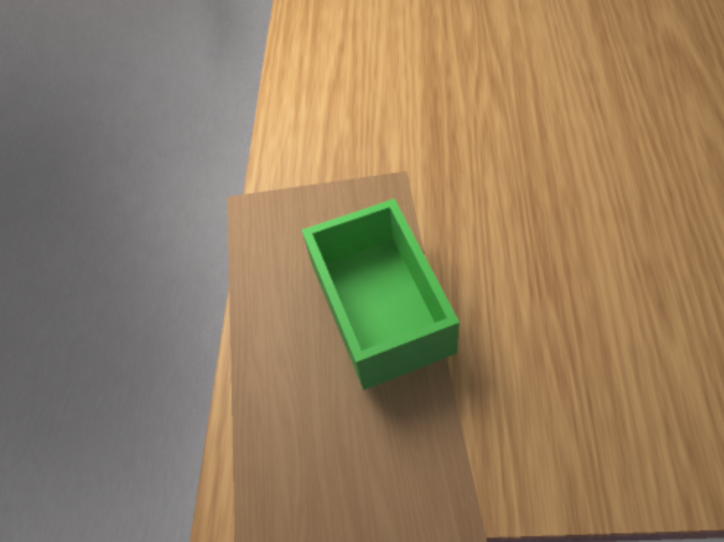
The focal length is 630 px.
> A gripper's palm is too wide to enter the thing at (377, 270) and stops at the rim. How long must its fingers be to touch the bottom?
~2.2 in.
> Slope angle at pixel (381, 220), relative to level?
~90°.
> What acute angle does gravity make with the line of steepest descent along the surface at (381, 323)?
~90°.
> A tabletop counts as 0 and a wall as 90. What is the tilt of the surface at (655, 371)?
~0°.
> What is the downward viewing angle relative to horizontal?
~55°.
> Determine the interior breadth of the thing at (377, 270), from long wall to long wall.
~3.3 in.
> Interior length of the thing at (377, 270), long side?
~5.6 in.
